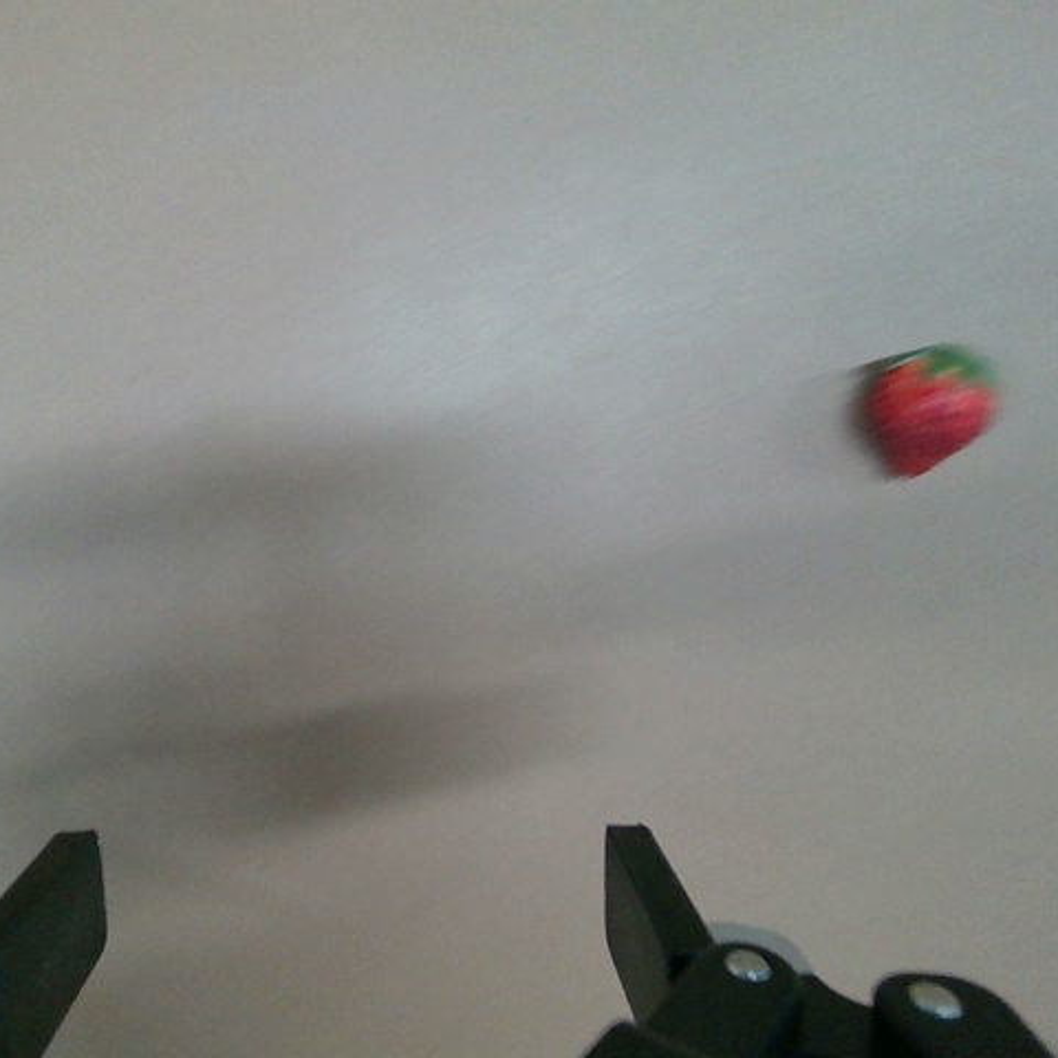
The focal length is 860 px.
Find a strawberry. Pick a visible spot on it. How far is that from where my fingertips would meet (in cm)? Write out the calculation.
Where the fingertips would meet: pixel (354, 842), depth ≈ 16.4 cm
Strawberry: pixel (931, 402), depth ≈ 24.5 cm
Ahead = object depth - fingertip depth = 24.5 - 16.4 = 8.1 cm
Right of the fingertips ≈ 16.2 cm
Down from the fingertips ≈ -9.8 cm
Distance = √(ahead² + right² + down²) = √(8.1² + 16.2² + (-9.8)²) = 20.6 cm
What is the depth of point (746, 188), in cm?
25.0
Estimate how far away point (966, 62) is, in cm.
24.6
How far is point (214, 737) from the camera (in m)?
0.274
